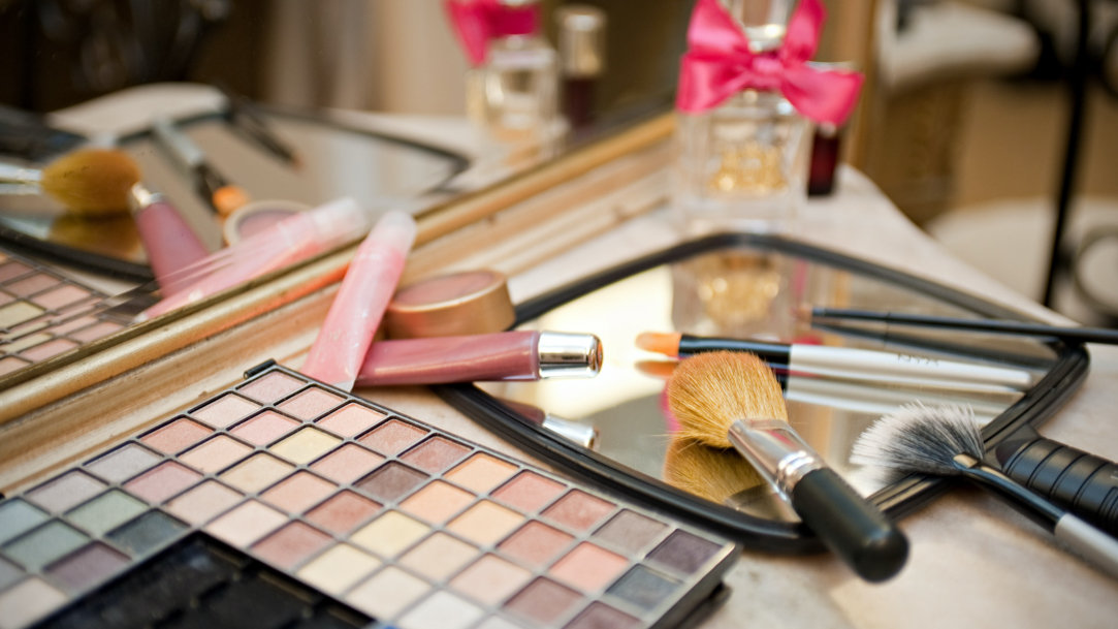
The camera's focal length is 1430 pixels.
From the look of it, the pink lip gloss tube at (482, 357) is 498 millimeters from the camera.
As the crow flies, the makeup brush at (781, 457) to the pink gloss wand at (360, 302) is 170 millimeters.
In this photo, of the makeup brush at (781, 457) and the pink gloss wand at (360, 302), the more distant one is the pink gloss wand.
